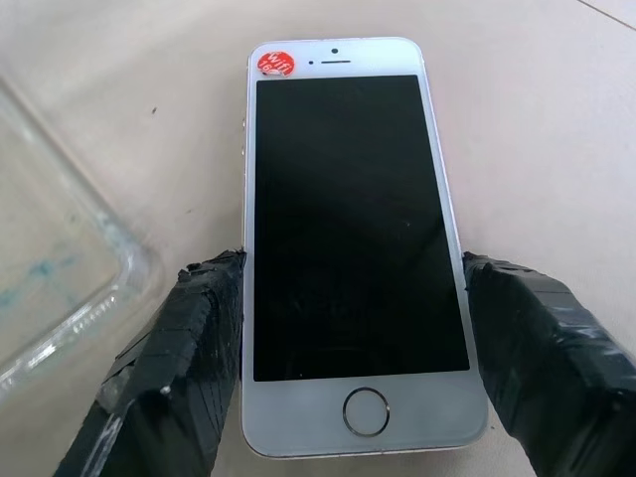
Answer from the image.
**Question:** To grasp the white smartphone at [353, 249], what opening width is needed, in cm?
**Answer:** ~5.3cm

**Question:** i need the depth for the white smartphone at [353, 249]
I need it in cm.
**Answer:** ~9.7cm

